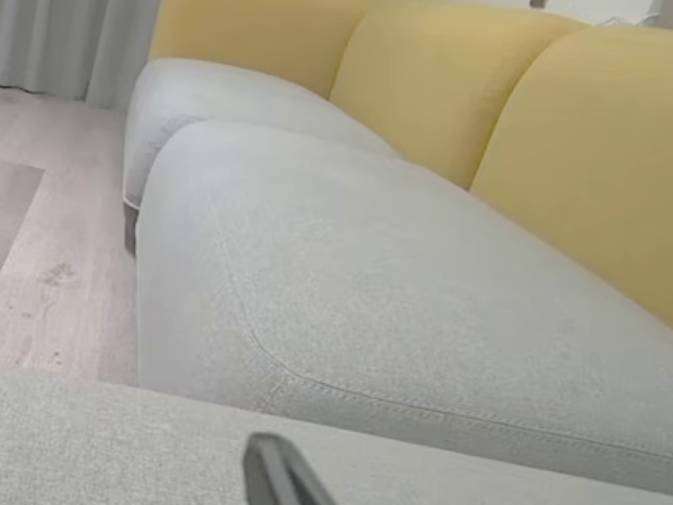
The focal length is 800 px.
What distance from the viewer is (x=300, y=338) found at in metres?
0.660

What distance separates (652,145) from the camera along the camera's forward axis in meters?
1.291

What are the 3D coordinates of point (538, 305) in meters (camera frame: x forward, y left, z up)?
(0.853, -0.185, -0.055)

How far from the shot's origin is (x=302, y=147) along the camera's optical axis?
4.625 feet

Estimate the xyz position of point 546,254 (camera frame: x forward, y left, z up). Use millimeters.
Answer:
(1143, -253, -10)

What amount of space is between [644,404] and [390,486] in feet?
1.305

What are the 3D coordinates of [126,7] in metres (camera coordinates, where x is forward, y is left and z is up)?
(3.500, 0.887, 1.051)

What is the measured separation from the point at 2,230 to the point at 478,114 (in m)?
1.009

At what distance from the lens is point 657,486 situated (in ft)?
2.281

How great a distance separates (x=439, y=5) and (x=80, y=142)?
3.880 ft

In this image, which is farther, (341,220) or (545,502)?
(341,220)

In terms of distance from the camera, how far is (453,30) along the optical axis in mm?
2085

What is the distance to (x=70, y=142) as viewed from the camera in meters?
2.678

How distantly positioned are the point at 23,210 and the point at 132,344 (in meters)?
0.699

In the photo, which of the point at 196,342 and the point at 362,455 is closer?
the point at 362,455

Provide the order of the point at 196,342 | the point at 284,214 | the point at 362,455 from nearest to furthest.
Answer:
the point at 362,455 → the point at 196,342 → the point at 284,214

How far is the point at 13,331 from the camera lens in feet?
4.047

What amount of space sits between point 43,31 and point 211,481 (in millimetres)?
3464

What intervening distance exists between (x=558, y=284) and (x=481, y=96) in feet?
3.001

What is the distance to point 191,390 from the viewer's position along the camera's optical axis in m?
0.697

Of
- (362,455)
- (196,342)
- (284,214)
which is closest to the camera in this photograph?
(362,455)

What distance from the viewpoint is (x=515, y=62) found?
178.3 cm

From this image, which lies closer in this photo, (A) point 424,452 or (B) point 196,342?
(A) point 424,452
